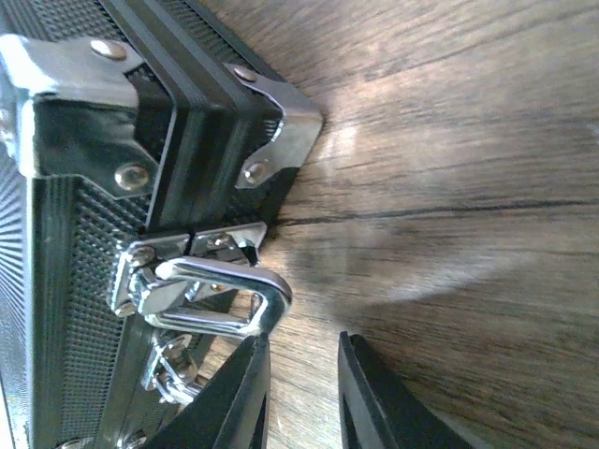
In a mirror-image copy of this picture, where would the silver hinge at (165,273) be relative to the silver handle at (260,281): right or left?
A. right B. left
A
When shrinking the frame from the right edge only, which survives the crop longest, the silver hinge or the silver handle?
A. the silver handle B. the silver hinge
B
